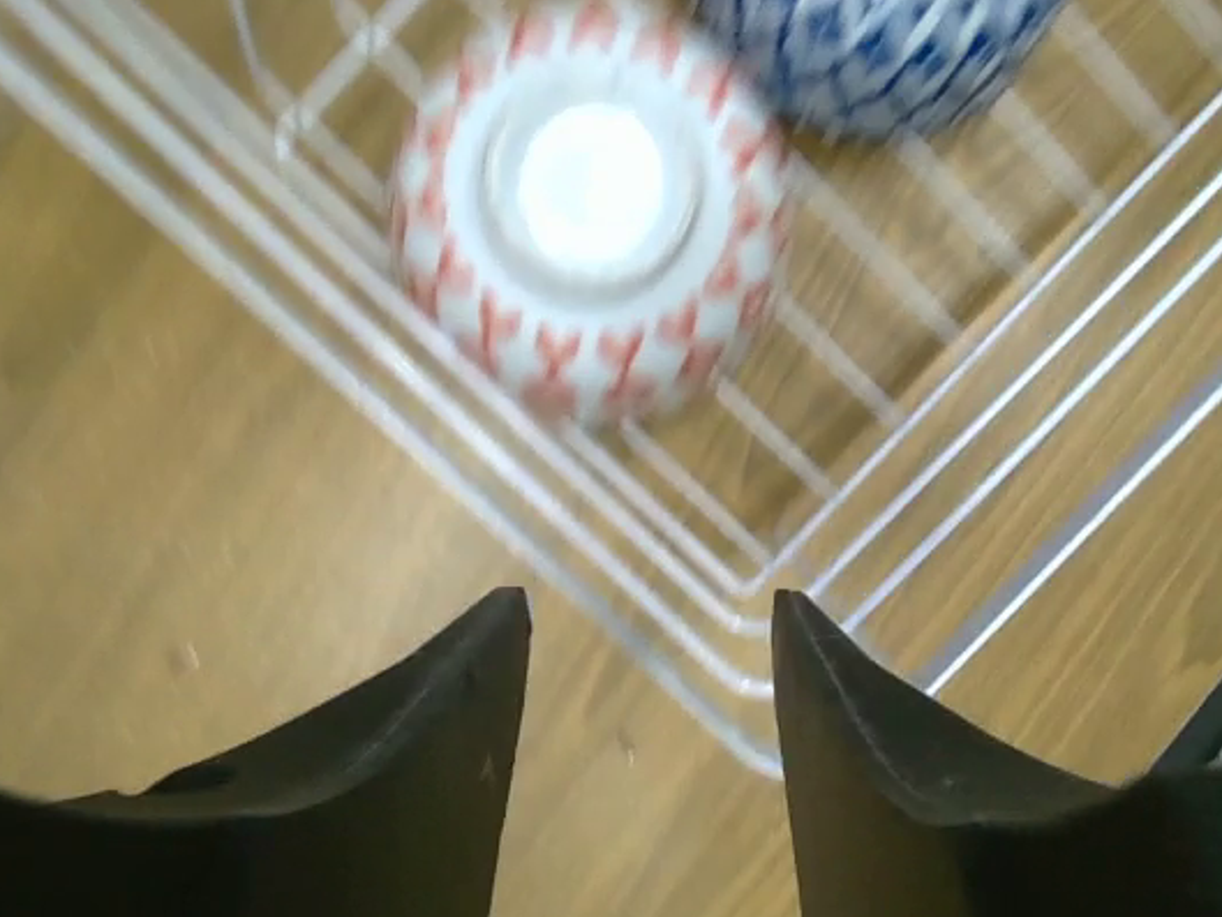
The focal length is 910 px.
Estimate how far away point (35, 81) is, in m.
0.272
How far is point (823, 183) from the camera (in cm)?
29.1
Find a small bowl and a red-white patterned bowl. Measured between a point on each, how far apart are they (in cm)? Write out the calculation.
Small bowl: pixel (869, 33), depth ≈ 22.8 cm
Red-white patterned bowl: pixel (592, 206), depth ≈ 20.8 cm
Offset in the image plane ≈ 8.5 cm
Depth offset = 22.8 - 20.8 = 2.0 cm
Straight-line distance = sqrt(offset in the image plane^2 + depth offset^2) = sqrt(8.5^2 + 2.0^2) = 8.7 cm
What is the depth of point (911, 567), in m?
0.311
